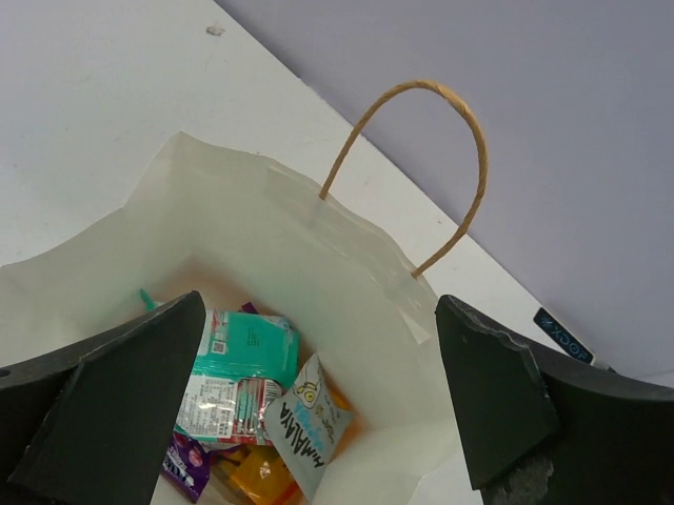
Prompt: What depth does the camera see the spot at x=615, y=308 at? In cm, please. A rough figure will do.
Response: approximately 58 centimetres

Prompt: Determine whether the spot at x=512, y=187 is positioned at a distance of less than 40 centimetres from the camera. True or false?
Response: false

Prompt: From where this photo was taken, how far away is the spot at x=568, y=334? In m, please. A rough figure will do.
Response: approximately 0.65 metres

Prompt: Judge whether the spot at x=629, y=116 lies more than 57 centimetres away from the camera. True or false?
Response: false

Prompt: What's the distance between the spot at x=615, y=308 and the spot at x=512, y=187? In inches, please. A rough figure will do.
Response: approximately 9 inches

